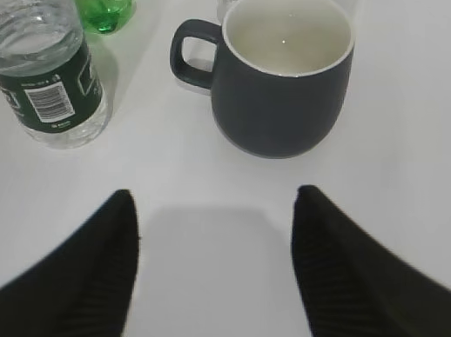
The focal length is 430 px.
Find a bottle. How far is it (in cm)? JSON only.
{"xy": [13, 4], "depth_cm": 20.2}
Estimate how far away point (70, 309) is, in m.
0.07
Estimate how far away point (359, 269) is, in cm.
7.8
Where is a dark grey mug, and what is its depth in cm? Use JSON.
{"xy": [278, 78], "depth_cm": 22.1}
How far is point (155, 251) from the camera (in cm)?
24.9
